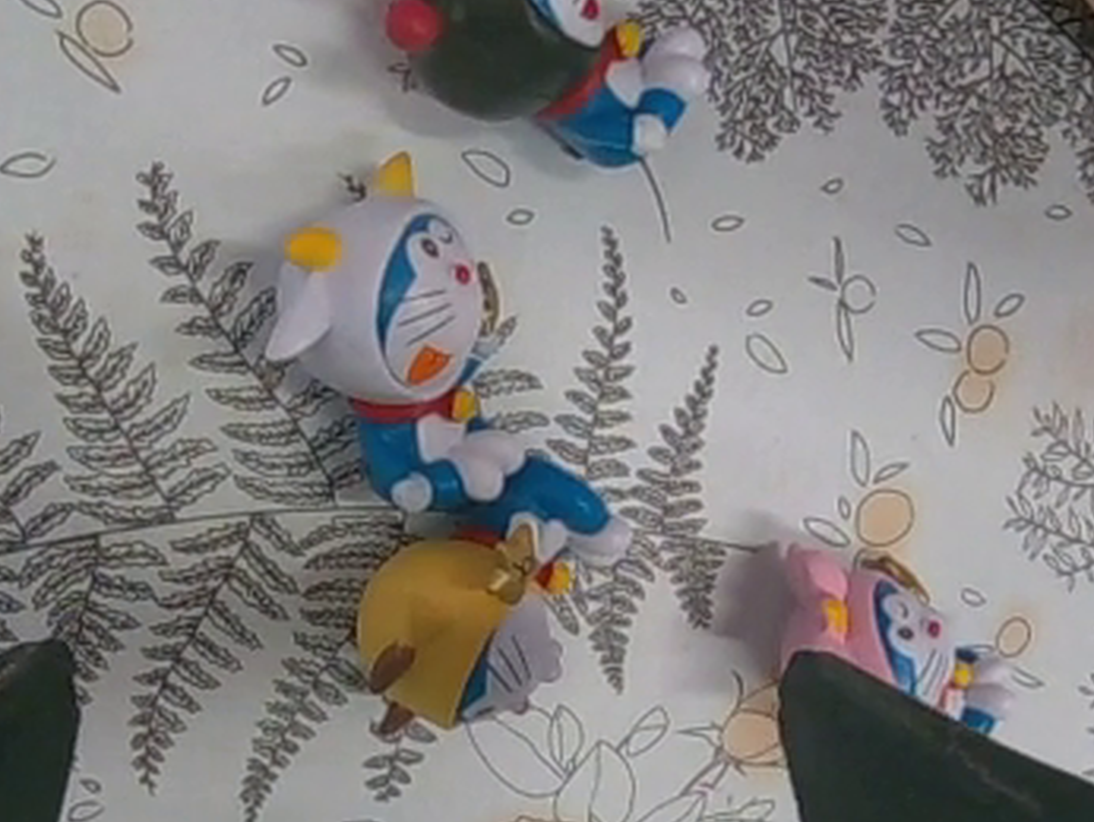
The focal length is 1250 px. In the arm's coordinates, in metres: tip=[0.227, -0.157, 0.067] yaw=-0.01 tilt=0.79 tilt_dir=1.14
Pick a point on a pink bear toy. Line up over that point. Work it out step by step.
Pink bear toy: at (864, 611)
Where the gripper would land: (311, 595)
Offset right in the picture ≈ 0.087 m
Offset up in the picture ≈ -0.005 m
Picture right, in the arm's axes = (cos(yaw), sin(yaw)) = (cos(-0.01), sin(-0.01)) = (1.000, -0.010)
Picture up, in the arm's axes = (-sin(yaw), cos(yaw)) = (0.010, 1.000)
Move = offset right · picture right + offset up · picture up = 0.087 · (1.000, -0.010) + (-0.005) · (0.010, 1.000) = (0.087, -0.006) m
Target = tip + move = (0.227, -0.157) + (0.087, -0.006) = (0.314, -0.163) m
Distance to move = √(0.087² + (-0.006)²) = 0.087 m
Lined up before the move (within 0.02 m)? 0.087 ≥ 0.02, so no
